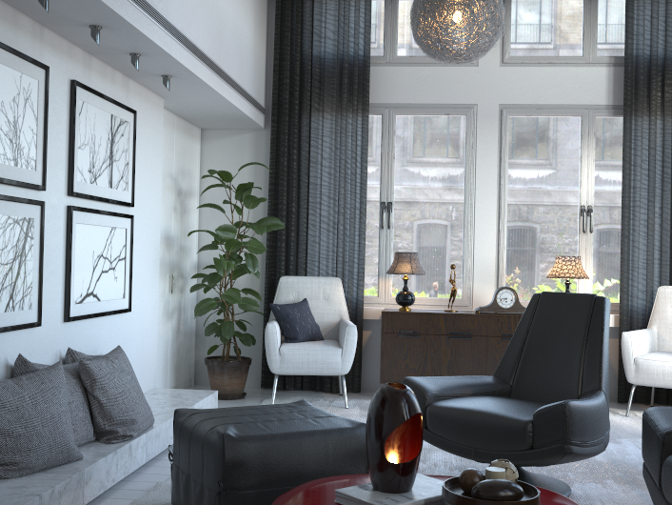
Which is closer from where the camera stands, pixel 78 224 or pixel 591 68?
pixel 78 224

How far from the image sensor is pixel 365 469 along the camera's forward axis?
117 inches

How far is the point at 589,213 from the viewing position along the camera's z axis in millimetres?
5882

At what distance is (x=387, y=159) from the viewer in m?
6.10

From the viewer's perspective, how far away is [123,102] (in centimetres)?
445

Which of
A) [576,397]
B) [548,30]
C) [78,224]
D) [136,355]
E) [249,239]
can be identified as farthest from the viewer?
[548,30]

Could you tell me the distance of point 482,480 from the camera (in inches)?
83.5

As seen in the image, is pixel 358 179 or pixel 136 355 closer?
pixel 136 355

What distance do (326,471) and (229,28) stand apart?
311cm

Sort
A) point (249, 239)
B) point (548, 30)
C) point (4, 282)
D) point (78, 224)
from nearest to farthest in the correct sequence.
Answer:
point (4, 282) < point (78, 224) < point (249, 239) < point (548, 30)

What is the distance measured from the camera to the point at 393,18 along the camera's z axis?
6110mm

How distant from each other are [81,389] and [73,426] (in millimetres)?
196

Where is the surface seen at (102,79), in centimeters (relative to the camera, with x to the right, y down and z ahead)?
(-115, -85, 417)

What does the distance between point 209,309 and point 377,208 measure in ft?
4.87

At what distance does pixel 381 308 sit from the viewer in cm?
603

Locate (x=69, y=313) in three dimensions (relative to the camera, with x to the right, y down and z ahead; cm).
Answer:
(-119, 28, 382)

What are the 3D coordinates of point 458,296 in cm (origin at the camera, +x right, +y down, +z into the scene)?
(88, 32, 606)

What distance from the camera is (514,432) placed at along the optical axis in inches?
125

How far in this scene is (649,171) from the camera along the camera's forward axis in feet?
18.9

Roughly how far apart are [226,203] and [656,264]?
3.00 metres

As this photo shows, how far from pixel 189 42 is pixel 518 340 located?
2.21 meters

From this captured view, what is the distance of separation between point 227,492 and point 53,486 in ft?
2.06

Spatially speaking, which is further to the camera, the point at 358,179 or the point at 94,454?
the point at 358,179
